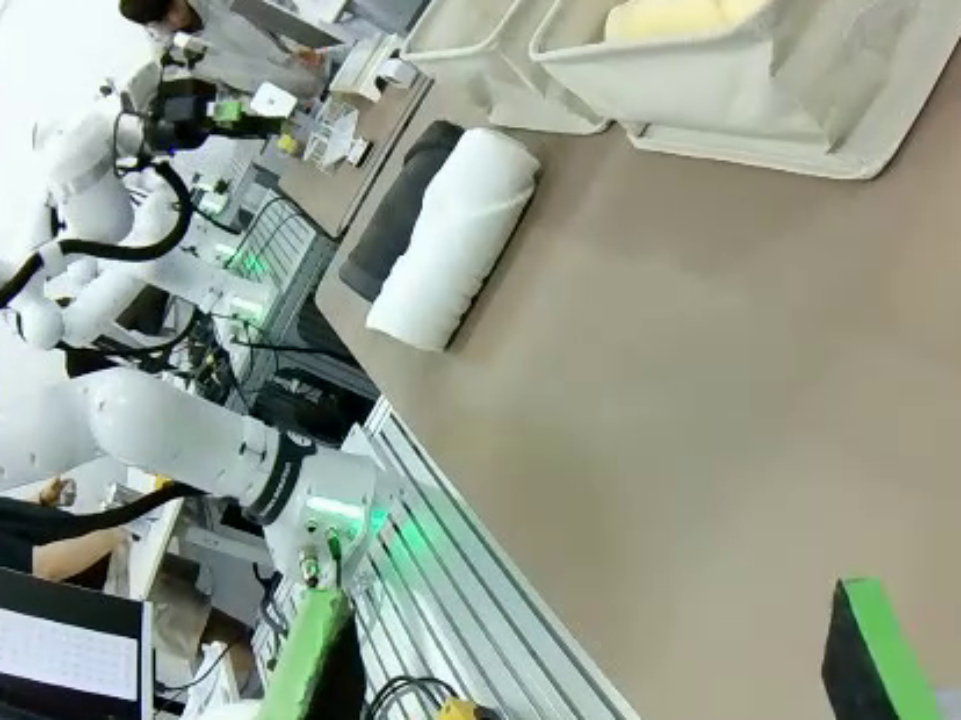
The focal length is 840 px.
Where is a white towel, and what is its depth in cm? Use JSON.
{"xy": [479, 193], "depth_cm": 73.0}
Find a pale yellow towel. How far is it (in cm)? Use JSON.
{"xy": [702, 8], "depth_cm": 54.0}
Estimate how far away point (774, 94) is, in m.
0.41
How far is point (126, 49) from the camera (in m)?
3.56
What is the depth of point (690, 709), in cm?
41.1
